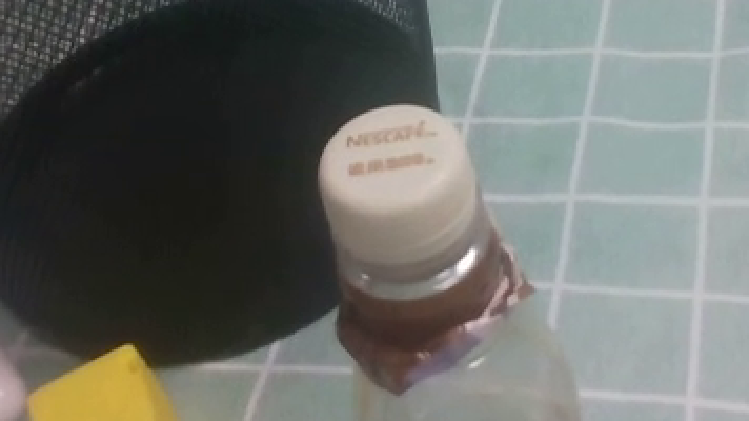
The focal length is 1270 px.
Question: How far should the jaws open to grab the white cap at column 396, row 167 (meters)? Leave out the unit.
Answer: 0.037

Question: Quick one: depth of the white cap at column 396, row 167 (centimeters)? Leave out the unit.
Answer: 31.0

